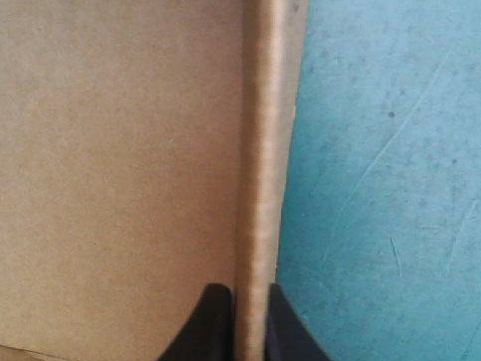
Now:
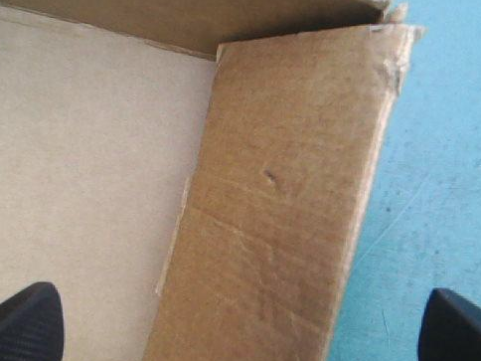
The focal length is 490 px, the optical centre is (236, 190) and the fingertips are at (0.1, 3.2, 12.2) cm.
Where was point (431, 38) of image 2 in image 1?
out of view
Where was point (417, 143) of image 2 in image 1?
[424, 26]
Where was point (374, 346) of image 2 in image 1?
[383, 281]
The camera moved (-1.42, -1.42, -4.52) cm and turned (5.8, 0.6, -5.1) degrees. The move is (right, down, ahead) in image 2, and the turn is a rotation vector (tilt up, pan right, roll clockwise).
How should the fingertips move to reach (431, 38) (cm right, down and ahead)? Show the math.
Match in image 1: out of view, so can't triangulate
Estimated depth ≈ 23.7 cm
Right of the camera = (x - centre x) * depth / focal length = (431 - 236) * 23.7 / 490 = 9.4 cm
Down from the camera = (y - centre y) * depth / focal length = (38 - 190) * 23.7 / 490 = -7.4 cm
From the fingertips = (right, down, depth) - fingertips = (9.4, -7.4, 23.7) - (0.1, 3.2, 12.2) = (9.3, -10.6, 11.5) cm
Would closing now pinch that exact spot? no
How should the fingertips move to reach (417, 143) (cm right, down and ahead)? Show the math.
Match in image 1: (424, 26)
Lens distortion: small
Corrected for the turn = (424, 26) rotated by (-5.8, -0.6, 5.1) degrees = (425, 96)
Parallax in y = 96 - 143 = -47 px
Pixels from centre = 96 - 190 = -94 px
Depth = (focal length * move down - pixels from centre * move ahead) / parallax = (490 * (-1.42) - (-94) * (-4.52)) / (-47) = (-695.8 - 424.88) / (-47) = -1120.68 / (-47) = 23.8 cm
Right of the camera = (x - centre x) * depth / focal length = (417 - 236) * 23.8 / 490 = 8.8 cm
Down from the camera = (y - centre y) * depth / focal length = (143 - 190) * 23.8 / 490 = -2.3 cm
From the fingertips = (right, down, depth) - fingertips = (8.8, -2.3, 23.8) - (0.1, 3.2, 12.2) = (8.7, -5.5, 11.6) cm
Would closing now pinch that exact spot? no
